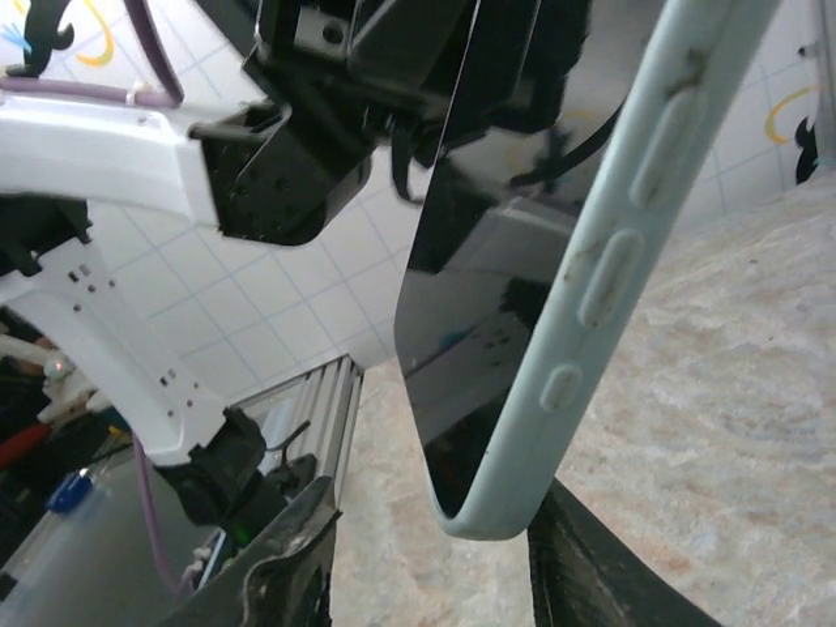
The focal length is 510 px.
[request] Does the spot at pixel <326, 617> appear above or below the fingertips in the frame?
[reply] In the frame, the spot at pixel <326, 617> is below the fingertips.
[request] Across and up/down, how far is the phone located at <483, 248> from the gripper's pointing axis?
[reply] You'd move 0.008 meters to the right and 0.046 meters up.
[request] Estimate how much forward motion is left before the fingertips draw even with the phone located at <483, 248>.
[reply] The phone located at <483, 248>: 0.009 meters.
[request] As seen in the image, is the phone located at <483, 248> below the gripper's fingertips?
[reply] No.
